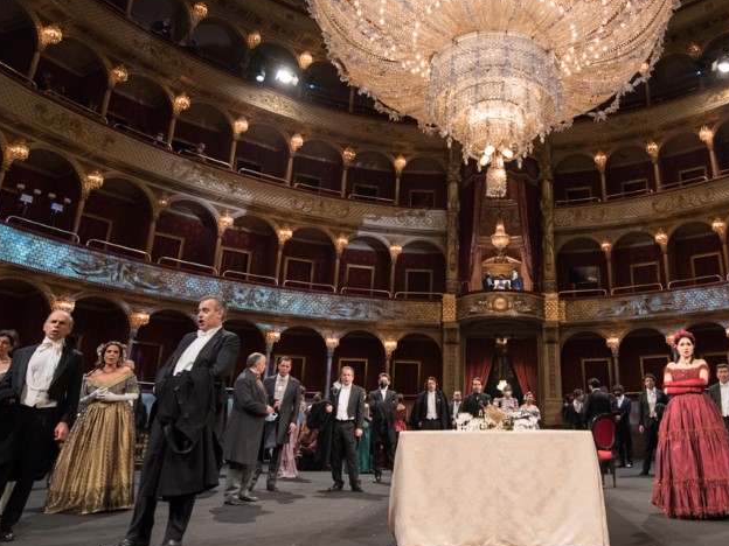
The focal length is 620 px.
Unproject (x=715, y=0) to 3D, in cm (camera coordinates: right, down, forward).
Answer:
(1143, -894, 1783)

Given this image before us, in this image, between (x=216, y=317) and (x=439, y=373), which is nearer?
(x=216, y=317)

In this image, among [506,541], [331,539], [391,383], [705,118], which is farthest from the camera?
[391,383]

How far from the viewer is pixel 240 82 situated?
20.7m

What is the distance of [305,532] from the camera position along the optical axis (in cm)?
548

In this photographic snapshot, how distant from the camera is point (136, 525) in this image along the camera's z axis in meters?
4.68

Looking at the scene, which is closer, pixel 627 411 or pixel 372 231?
pixel 627 411

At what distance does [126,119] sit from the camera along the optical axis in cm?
2042

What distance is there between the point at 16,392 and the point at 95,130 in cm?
1416

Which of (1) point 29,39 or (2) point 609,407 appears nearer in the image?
(2) point 609,407

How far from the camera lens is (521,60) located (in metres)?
6.94

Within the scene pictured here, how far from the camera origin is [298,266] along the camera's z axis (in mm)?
22412

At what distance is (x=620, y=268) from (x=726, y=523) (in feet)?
56.3

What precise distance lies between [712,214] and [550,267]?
554cm

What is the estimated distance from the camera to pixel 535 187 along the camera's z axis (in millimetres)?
21310

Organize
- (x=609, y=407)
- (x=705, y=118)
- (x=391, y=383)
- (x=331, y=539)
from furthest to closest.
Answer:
(x=391, y=383)
(x=705, y=118)
(x=609, y=407)
(x=331, y=539)

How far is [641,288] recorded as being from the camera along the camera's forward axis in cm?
1895

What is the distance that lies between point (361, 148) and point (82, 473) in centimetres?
1680

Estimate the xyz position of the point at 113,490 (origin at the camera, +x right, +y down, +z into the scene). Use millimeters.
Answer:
(-2480, 2253, 7361)

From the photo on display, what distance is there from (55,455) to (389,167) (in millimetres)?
19029

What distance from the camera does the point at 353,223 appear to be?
21.7 meters

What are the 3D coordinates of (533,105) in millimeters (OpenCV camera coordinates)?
(2080, -2048, 7186)

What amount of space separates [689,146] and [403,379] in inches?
513
